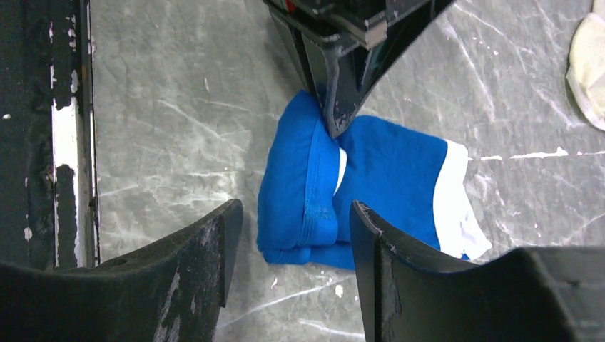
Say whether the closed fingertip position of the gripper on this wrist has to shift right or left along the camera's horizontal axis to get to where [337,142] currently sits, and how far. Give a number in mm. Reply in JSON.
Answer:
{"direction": "right", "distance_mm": 24}

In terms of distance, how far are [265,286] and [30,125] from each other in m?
0.145

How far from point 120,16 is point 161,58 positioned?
28 millimetres

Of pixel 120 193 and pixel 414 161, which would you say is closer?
pixel 120 193

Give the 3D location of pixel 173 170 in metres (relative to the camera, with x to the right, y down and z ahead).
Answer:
(-0.074, 0.001, 0.169)

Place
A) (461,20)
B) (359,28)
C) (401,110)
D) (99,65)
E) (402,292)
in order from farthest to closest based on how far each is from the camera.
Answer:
(461,20) → (401,110) → (99,65) → (359,28) → (402,292)

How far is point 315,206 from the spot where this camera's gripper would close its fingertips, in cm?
1.9

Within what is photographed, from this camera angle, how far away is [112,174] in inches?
6.17

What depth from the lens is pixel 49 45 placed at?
0.148m

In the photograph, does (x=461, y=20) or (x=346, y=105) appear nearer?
(x=346, y=105)

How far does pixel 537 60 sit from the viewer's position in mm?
321

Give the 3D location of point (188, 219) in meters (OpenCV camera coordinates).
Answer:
(-0.066, 0.028, 0.171)

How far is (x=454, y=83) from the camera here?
10.48 inches

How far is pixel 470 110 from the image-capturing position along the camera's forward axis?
27.3 centimetres

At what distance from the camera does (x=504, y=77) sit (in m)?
0.296

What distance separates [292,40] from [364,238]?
101 millimetres

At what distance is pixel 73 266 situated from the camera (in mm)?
147

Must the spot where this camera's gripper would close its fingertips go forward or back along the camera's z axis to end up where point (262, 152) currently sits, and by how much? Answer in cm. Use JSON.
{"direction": "forward", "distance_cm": 4.1}

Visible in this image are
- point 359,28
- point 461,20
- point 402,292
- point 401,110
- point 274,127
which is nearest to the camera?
point 402,292

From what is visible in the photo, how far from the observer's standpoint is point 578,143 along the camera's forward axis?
0.345 m

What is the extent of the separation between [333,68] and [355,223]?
2.61 inches

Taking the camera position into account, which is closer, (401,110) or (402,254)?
(402,254)

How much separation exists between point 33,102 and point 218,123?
3.37 inches

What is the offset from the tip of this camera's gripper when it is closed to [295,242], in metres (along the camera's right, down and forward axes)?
(-0.001, 0.019, 0.012)

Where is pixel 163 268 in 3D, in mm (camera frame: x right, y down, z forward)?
(-34, 23, 72)

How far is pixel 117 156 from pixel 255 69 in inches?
3.62

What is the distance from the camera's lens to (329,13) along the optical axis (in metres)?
0.112
